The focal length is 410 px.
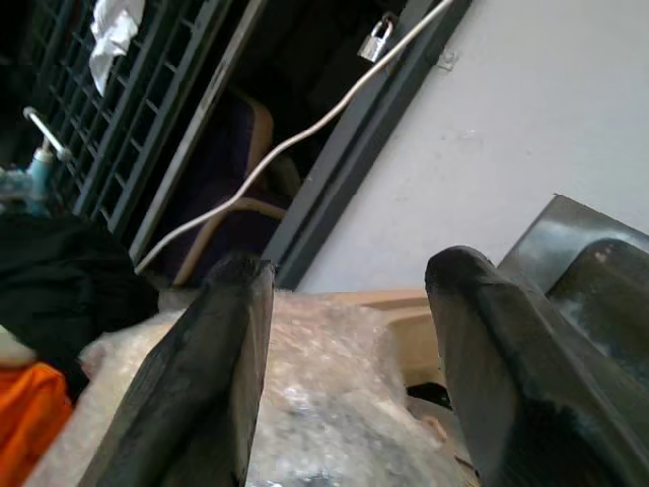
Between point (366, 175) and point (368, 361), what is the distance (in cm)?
58.6

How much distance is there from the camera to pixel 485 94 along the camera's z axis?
0.66 m

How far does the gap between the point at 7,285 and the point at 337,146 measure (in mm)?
524

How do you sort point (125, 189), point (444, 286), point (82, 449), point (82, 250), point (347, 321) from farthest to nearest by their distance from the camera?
point (125, 189)
point (82, 250)
point (347, 321)
point (82, 449)
point (444, 286)

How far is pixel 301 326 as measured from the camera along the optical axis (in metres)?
0.22

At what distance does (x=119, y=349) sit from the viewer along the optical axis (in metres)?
0.20

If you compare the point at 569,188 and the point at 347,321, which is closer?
the point at 347,321

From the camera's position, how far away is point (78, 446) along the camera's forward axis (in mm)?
189

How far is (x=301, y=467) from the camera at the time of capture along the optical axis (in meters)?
0.15

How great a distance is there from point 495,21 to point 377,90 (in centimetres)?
21.0

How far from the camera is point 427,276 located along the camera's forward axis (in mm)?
104

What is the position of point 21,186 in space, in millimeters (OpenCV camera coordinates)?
(-1027, -170, 1383)

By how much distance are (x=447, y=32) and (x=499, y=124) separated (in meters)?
0.19

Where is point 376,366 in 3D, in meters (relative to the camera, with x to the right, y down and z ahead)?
(0.027, 0.069, 0.217)

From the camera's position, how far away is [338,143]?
744 mm

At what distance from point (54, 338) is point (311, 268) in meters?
0.52

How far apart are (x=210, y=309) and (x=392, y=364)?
0.18m

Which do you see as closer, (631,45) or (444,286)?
(444,286)

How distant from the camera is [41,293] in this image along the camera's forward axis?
1.322 feet

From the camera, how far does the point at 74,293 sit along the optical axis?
0.41 m

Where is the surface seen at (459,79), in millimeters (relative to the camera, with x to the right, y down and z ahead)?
(224, -261, 681)

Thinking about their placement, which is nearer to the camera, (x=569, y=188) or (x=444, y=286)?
(x=444, y=286)

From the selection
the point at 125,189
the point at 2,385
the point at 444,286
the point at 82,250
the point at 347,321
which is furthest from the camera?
the point at 125,189
